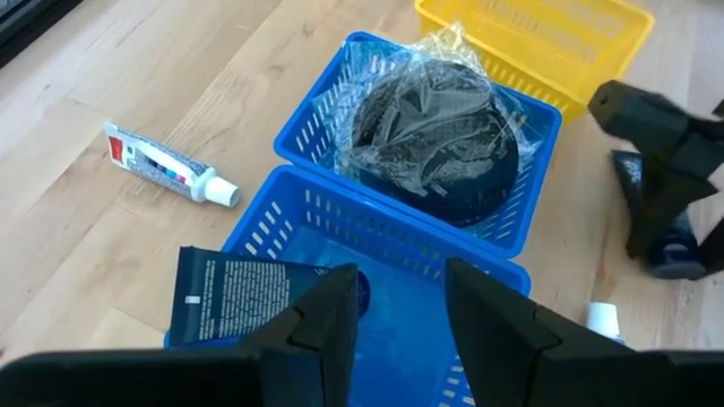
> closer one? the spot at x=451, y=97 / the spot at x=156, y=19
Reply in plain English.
The spot at x=451, y=97 is nearer.
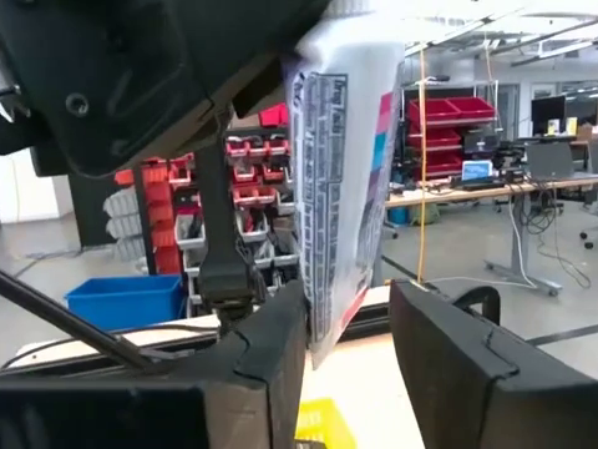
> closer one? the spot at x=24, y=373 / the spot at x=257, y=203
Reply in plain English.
The spot at x=24, y=373 is nearer.
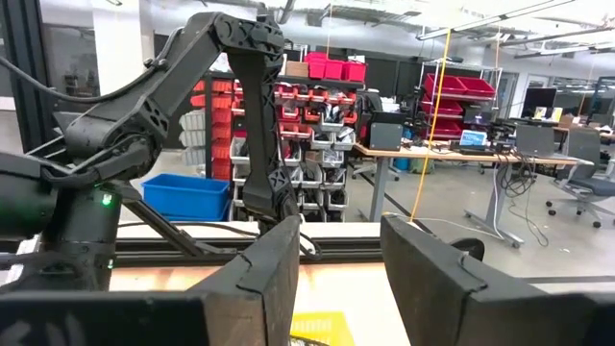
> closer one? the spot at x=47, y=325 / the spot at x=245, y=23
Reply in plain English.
The spot at x=47, y=325 is nearer.
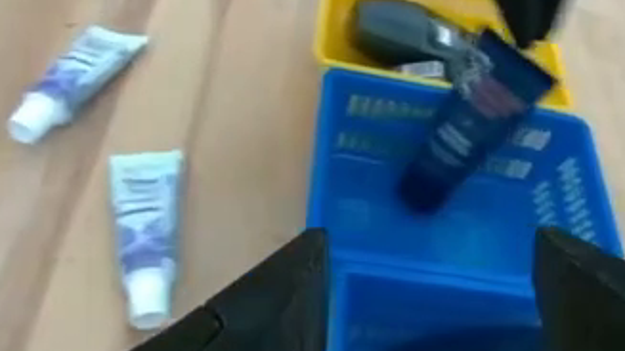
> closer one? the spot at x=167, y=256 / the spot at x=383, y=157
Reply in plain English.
The spot at x=167, y=256 is nearer.
